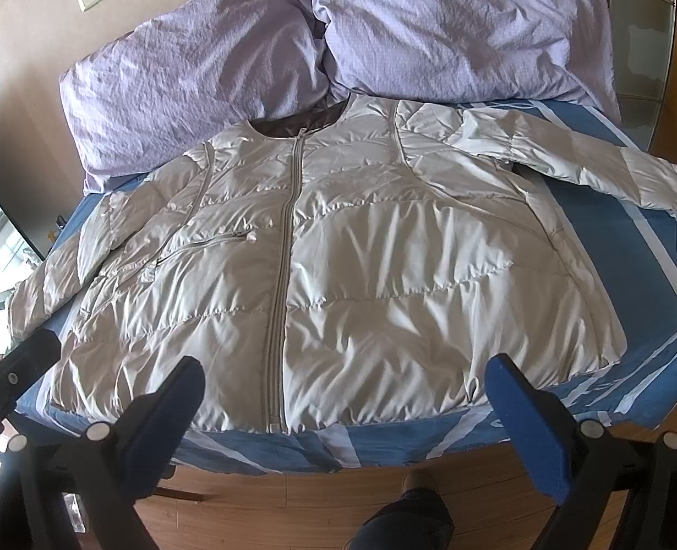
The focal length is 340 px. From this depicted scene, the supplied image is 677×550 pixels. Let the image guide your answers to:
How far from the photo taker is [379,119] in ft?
1.606

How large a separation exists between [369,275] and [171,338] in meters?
0.172

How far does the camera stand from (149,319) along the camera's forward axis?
27.7cm

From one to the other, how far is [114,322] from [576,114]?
0.787 m

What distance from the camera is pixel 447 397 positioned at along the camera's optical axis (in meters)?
0.213

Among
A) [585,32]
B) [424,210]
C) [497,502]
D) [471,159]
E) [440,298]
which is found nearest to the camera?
[440,298]

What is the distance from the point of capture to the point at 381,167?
0.374 metres

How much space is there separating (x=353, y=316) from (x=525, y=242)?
146 millimetres

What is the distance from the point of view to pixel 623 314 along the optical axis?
0.225 meters

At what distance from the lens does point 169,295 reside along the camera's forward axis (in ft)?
0.937

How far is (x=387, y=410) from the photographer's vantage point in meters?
0.215

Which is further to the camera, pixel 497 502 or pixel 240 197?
pixel 497 502

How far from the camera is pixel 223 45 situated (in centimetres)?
47.9

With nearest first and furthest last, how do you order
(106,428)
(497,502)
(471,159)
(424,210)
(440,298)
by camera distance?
(106,428) → (440,298) → (424,210) → (471,159) → (497,502)

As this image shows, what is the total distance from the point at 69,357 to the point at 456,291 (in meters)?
0.395

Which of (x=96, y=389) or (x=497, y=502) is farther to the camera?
(x=497, y=502)

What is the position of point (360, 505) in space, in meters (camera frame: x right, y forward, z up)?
(0.058, 0.794, -0.659)

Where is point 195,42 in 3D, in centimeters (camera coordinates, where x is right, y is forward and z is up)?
(-26.8, 46.7, 42.4)

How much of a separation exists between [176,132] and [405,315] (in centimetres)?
57.5

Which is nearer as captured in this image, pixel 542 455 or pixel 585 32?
pixel 542 455

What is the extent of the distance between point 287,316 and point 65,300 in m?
0.388

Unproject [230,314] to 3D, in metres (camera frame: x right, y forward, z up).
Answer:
(-0.086, 0.257, -0.032)

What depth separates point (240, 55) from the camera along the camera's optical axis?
0.492 meters
